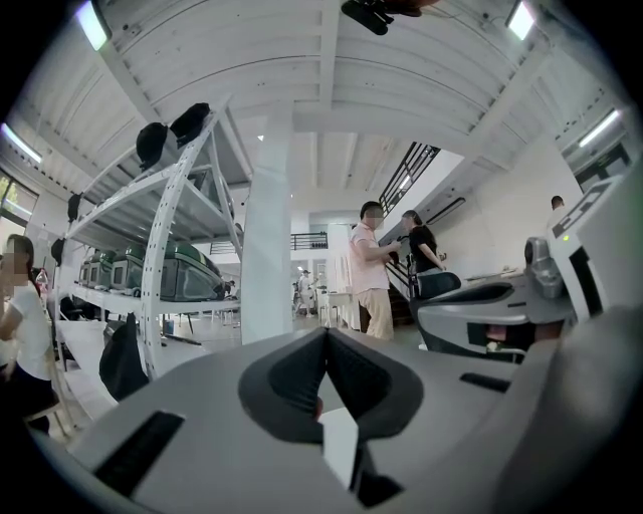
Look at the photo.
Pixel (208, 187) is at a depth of 55 cm.
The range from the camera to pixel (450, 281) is 89 cm.
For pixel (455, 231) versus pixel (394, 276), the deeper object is pixel (394, 276).
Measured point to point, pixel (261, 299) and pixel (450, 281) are 122 cm apart.
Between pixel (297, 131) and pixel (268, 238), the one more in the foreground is pixel (268, 238).
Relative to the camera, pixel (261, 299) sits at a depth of 67 cm.
